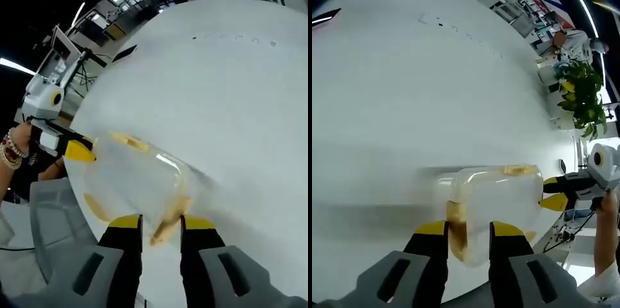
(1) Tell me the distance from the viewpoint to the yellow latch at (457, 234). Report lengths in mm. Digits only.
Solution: 103
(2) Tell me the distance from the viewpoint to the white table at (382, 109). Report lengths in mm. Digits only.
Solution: 139
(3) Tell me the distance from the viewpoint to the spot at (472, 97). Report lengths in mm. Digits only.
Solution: 234
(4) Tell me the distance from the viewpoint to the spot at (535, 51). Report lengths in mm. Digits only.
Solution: 723
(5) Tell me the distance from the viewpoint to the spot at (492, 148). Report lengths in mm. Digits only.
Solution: 250
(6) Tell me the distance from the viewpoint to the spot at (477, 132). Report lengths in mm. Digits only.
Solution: 232
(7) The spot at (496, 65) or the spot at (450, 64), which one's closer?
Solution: spot at (450, 64)
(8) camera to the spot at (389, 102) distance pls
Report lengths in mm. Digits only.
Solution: 145
